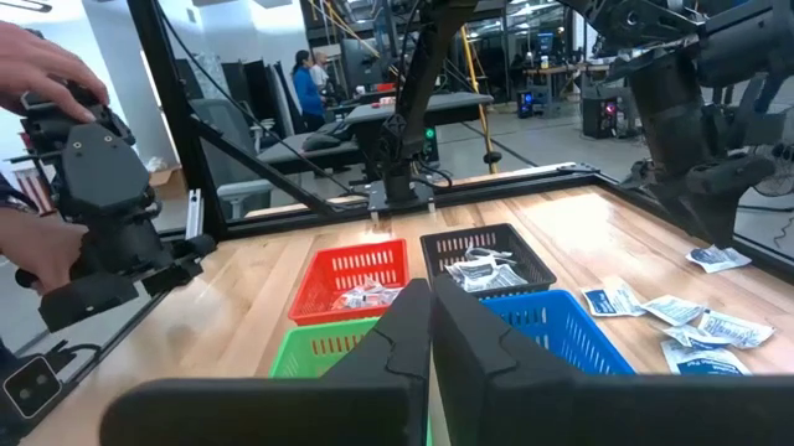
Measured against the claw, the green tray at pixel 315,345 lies left.
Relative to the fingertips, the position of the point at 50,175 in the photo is higher.
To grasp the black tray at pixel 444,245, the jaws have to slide right.
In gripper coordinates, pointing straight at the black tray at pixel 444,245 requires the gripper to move down.
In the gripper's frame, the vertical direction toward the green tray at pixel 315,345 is down.
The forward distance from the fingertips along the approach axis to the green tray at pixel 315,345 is 18.6 cm.
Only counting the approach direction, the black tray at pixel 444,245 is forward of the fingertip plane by 35.3 cm.
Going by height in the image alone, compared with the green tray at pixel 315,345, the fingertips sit higher.
